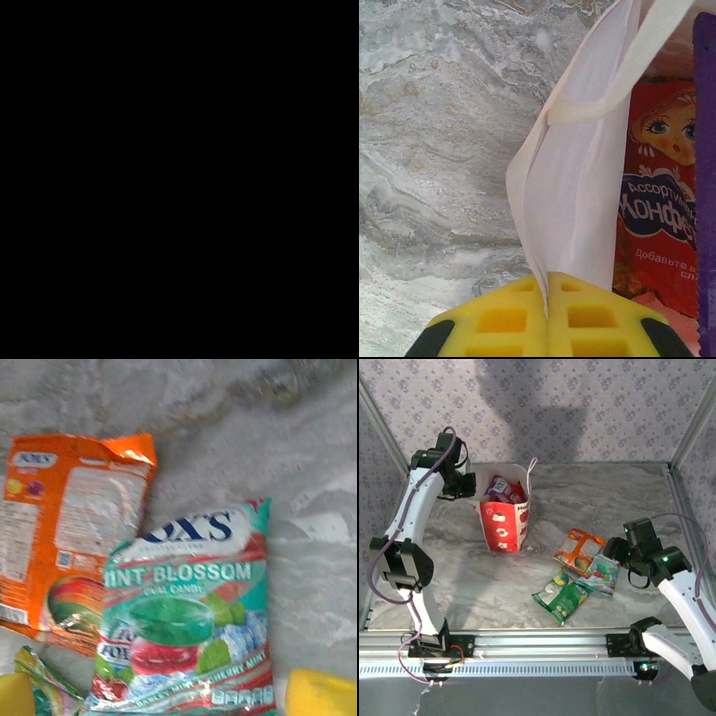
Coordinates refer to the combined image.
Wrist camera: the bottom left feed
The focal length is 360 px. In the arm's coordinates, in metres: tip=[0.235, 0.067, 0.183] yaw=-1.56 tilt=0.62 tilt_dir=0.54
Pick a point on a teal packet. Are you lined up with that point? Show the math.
Teal packet: at (183, 617)
Spot straight below the gripper: (232, 627)
Offset right in the image ≈ -0.029 m
Offset up in the image ≈ 0.006 m
Image right, in the arm's axes = (cos(yaw), sin(yaw)) = (cos(-1.56), sin(-1.56)) = (0.011, -1.000)
Image up, in the arm's axes = (-sin(yaw), cos(yaw)) = (1.000, 0.011)
Move = offset right × image right + offset up × image up = -0.029 × (0.011, -1.000) + 0.006 × (1.000, 0.011) = (0.006, 0.029) m
Goal = tip + move = (0.235, 0.067) + (0.006, 0.029) = (0.241, 0.096) m
Distance to move = √(0.006² + 0.029²) = 0.030 m
Lined up (within 0.02 m)? 0.030 ≥ 0.02, so no
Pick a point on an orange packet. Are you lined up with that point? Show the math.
Orange packet: at (63, 525)
Spot straight below the gripper: (232, 627)
Offset right in the image ≈ -0.119 m
Offset up in the image ≈ 0.070 m
Image right, in the arm's axes = (cos(yaw), sin(yaw)) = (cos(-1.56), sin(-1.56)) = (0.011, -1.000)
Image up, in the arm's axes = (-sin(yaw), cos(yaw)) = (1.000, 0.011)
Move = offset right × image right + offset up × image up = -0.119 × (0.011, -1.000) + 0.070 × (1.000, 0.011) = (0.069, 0.120) m
Goal = tip + move = (0.235, 0.067) + (0.069, 0.120) = (0.304, 0.187) m
Distance to move = √(0.069² + 0.120²) = 0.138 m
Lined up (within 0.02 m)? 0.138 ≥ 0.02, so no
